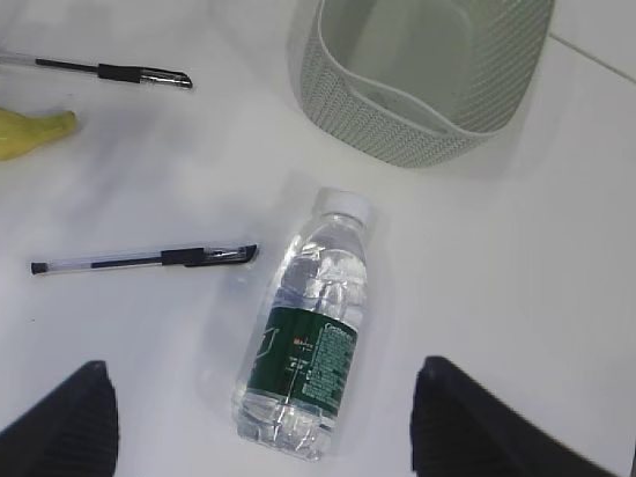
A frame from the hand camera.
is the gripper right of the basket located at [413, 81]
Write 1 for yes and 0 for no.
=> 0
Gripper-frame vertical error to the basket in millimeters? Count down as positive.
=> -7
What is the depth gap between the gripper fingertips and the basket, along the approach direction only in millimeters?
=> 398
